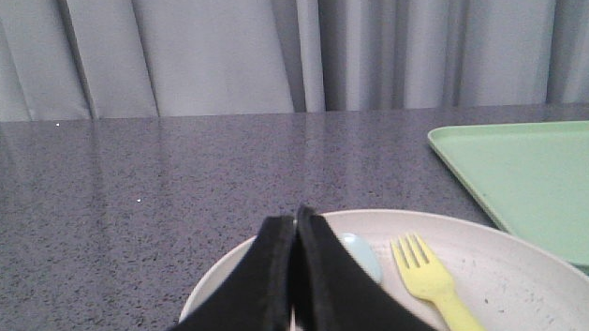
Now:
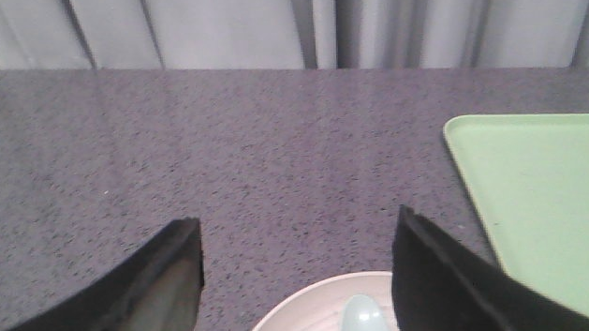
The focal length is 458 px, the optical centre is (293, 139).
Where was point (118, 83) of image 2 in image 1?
[114, 127]
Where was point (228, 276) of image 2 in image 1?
[213, 239]
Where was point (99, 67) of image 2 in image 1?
[97, 117]
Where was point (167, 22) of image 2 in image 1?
[165, 71]
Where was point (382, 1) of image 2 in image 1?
[362, 48]
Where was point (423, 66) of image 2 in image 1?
[407, 107]
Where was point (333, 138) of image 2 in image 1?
[322, 150]
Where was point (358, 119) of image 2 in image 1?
[346, 139]
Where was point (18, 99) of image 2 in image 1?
[15, 139]
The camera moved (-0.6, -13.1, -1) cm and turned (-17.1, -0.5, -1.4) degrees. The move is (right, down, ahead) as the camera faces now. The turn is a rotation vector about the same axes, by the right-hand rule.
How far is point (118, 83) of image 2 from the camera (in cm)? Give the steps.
In image 1: (114, 127)
Lens distortion: small
With the camera's turn undone = (114, 127) rotated by (17.1, 0.5, 1.4) degrees = (111, -20)
Disparity in y = -20 - 83 = -103 px
Pixels from centre = -20 - 139 = -159 px
Depth = (focal length × move down - pixels from centre × move ahead) / disparity = (458 × (-13.1) - (-159) × (-1)) / (-103) = (-5999.8 - 159) / (-103) = -6158.8 / (-103) = 59.8 cm
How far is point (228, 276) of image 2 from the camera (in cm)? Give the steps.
In image 1: (213, 239)
Lens distortion: small
With the camera's turn undone = (213, 239) rotated by (17.1, 0.5, 1.4) degrees = (218, 99)
Disparity in y = 99 - 276 = -177 px
Pixels from centre = 99 - 139 = -40 px
Depth = (focal length × move down - pixels from centre × move ahead) / disparity = (458 × (-13.1) - (-40) × (-1)) / (-177) = (-5999.8 - 40) / (-177) = -6039.8 / (-177) = 34.1 cm
